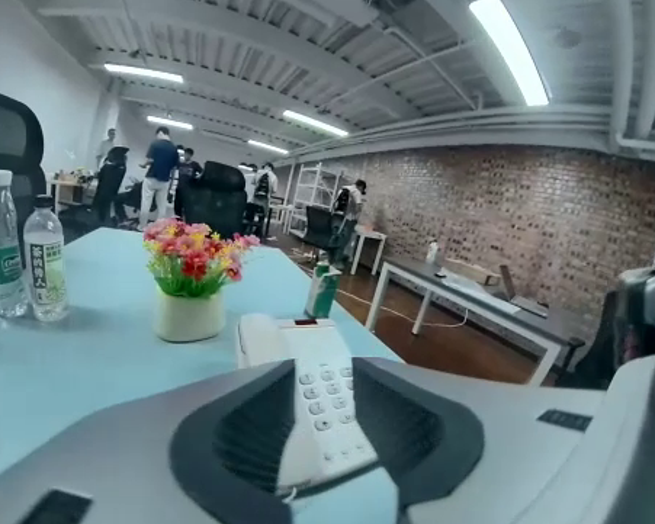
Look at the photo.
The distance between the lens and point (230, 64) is two hundred fifty-three centimetres.
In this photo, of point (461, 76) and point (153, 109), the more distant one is point (153, 109).
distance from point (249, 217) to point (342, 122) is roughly two hundred seventy-four centimetres
